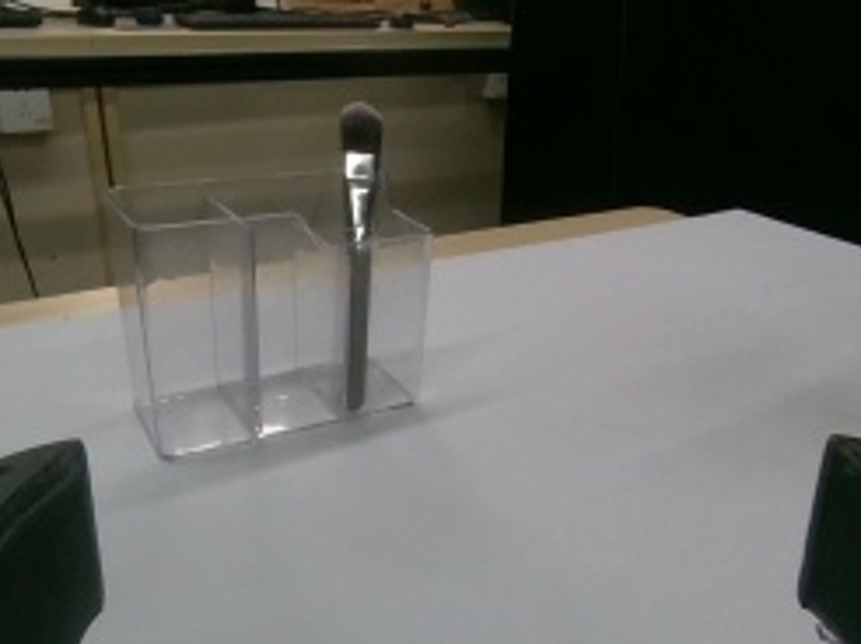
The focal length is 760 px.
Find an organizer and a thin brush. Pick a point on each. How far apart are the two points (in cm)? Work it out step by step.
Organizer: pixel (232, 260), depth ≈ 28.8 cm
Thin brush: pixel (362, 124), depth ≈ 34.8 cm
Difference across the image ≈ 8.9 cm
Depth difference = 34.8 − 28.8 = 6.0 cm
Distance = √(difference across the image² + depth difference²) = √(8.9² + 6.0²) = 10.7 cm
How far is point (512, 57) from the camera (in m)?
1.36
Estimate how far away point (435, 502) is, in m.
0.30
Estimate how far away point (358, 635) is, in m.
0.24
